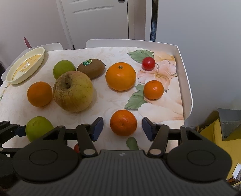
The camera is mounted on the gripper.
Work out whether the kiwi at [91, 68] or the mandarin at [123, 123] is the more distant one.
kiwi
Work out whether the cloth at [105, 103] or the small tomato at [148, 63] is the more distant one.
small tomato
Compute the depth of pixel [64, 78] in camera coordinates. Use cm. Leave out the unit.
16.8
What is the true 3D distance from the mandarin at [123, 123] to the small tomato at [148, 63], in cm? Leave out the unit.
15.5
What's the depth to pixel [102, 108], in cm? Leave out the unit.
20.0
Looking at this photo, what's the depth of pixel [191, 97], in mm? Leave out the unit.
156
